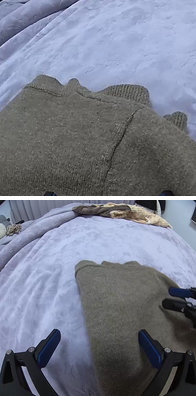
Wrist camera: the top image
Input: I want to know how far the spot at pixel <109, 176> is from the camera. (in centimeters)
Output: 11.4 centimeters
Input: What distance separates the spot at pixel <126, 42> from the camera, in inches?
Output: 10.8 inches
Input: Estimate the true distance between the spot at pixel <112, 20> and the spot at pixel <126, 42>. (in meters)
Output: 0.088 meters
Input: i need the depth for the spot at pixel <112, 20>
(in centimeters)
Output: 33.7 centimeters
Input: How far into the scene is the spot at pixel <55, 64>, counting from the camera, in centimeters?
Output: 31.4 centimeters
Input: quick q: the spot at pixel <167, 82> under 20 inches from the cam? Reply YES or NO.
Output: YES
